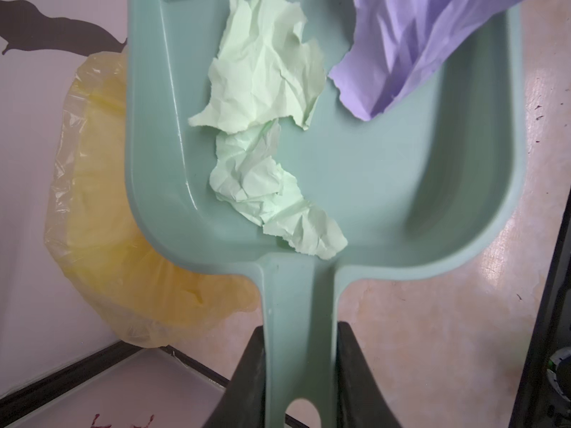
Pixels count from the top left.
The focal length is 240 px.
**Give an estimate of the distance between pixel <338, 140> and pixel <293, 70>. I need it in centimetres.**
3.5

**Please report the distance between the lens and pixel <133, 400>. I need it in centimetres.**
49.5

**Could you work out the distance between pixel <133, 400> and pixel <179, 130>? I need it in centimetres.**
58.6

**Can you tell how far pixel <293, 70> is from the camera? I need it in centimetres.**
10.2

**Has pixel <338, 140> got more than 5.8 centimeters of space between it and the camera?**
yes

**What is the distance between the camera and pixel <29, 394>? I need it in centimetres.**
43.7

